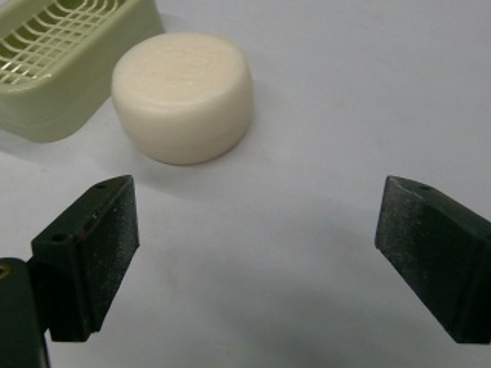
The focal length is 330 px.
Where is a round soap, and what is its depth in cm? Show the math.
Pixel: (181, 74)
Endpoints: (112, 98), (252, 98)
Span in pixels = 252 − 112 = 140 px
Physical span ≈ 6.2 cm
Distance from the camera = focal length × physical span / span in pixels = 330 × 6.2 / 140 = 14.6 cm
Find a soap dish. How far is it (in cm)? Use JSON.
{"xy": [23, 68], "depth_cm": 19.7}
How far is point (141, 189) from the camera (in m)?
0.16
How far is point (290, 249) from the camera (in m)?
0.14
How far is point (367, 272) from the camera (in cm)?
12.9
